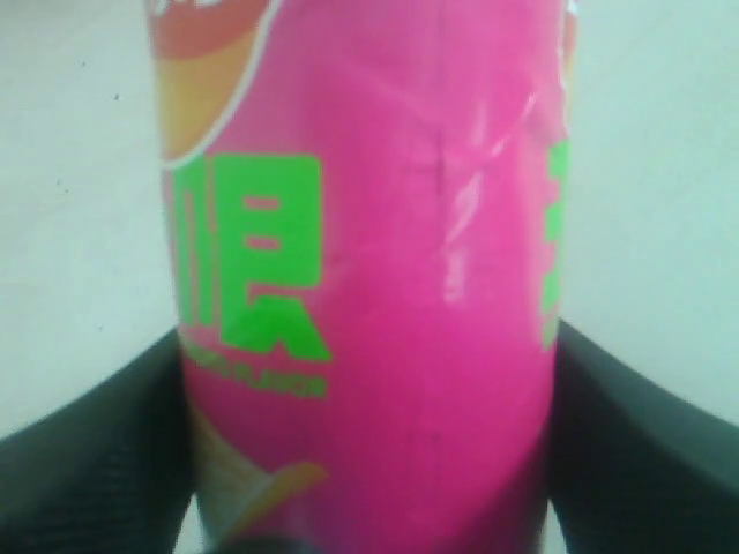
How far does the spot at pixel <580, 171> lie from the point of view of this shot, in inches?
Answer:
8.5
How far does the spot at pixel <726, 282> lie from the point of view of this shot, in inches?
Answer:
8.9
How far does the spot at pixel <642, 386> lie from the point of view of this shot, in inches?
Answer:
3.5
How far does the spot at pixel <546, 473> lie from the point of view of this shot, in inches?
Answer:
3.9
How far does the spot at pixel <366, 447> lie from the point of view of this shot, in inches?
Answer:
3.0
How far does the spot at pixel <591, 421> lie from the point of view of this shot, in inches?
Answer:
3.5
